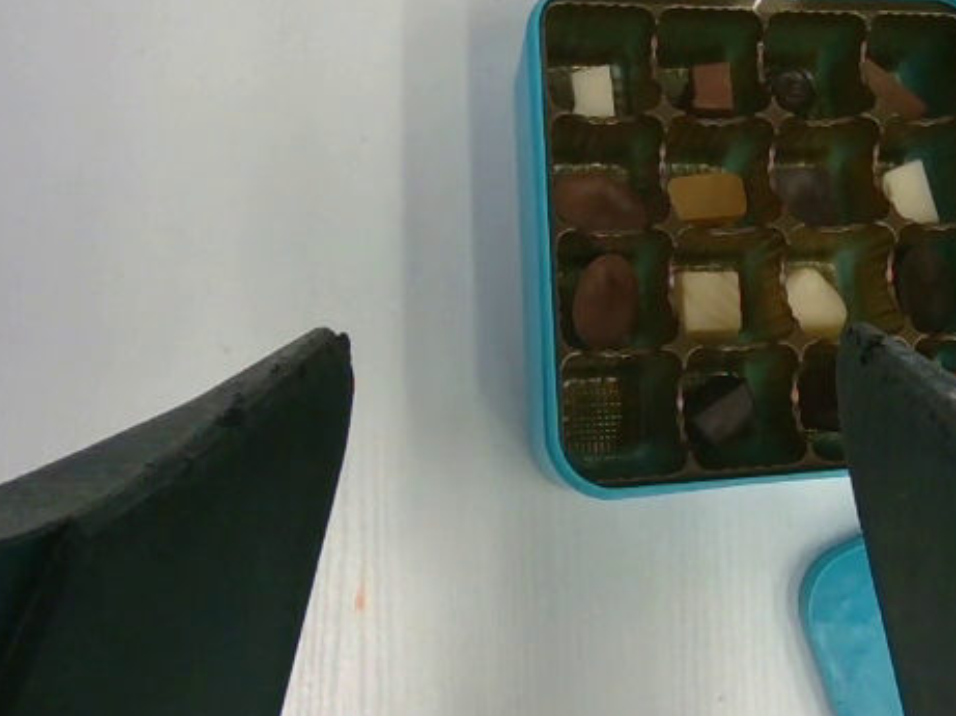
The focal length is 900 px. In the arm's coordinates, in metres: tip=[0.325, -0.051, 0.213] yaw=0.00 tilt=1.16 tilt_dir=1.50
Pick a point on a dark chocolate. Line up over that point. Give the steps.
Dark chocolate: at (604, 306)
Spot straight below the gripper: (517, 422)
Error right in the image ≈ 0.029 m
Error up in the image ≈ 0.041 m
Image right, in the arm's axes = (cos(yaw), sin(yaw)) = (cos(0.00), sin(0.00)) = (1.000, 0.000)
Image up, in the arm's axes = (-sin(yaw), cos(yaw)) = (0.000, 1.000)
Move = error right × image right + error up × image up = 0.029 × (1.000, 0.000) + 0.041 × (0.000, 1.000) = (0.029, 0.041) m
New position = tip + move = (0.325, -0.051) + (0.029, 0.041) = (0.354, -0.010) m
Length of the move = √(0.029² + 0.041²) = 0.050 m
Lined up before the move (within 0.02 m)? 0.050 ≥ 0.02, so no
